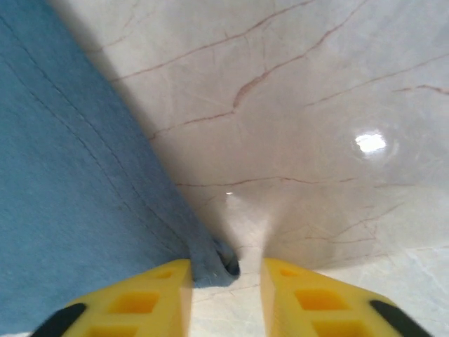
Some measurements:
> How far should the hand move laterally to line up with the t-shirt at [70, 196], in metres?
left 0.046
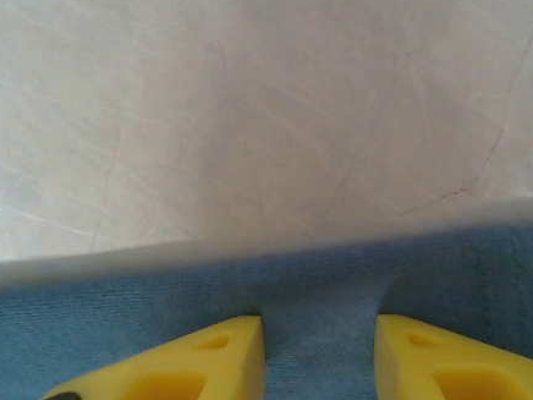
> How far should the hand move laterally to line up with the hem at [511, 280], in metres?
right 0.032
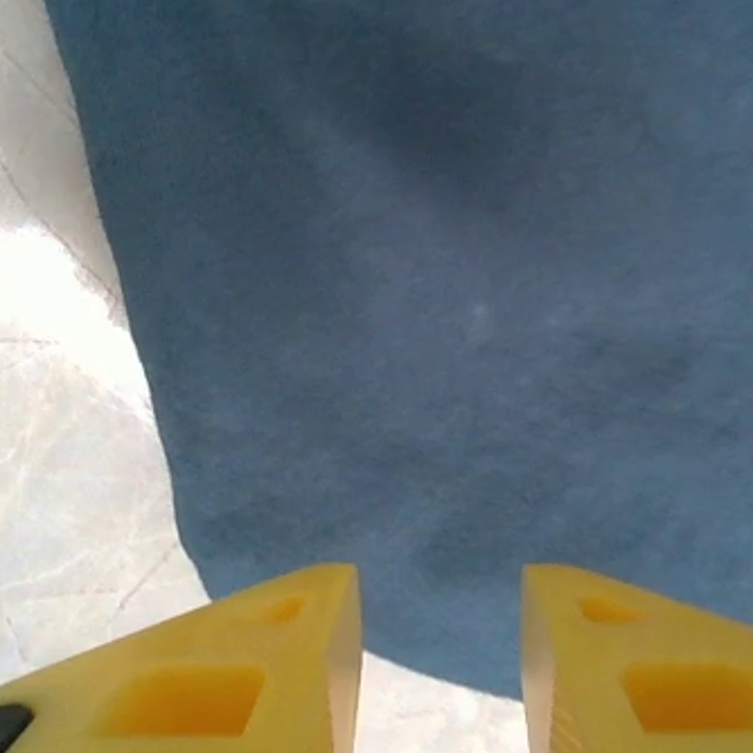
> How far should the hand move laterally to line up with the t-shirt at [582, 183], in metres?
right 0.020
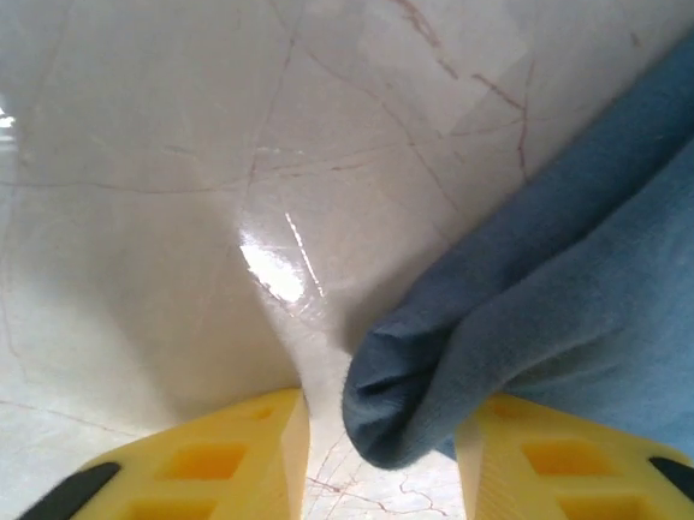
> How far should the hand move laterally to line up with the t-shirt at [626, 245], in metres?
right 0.037
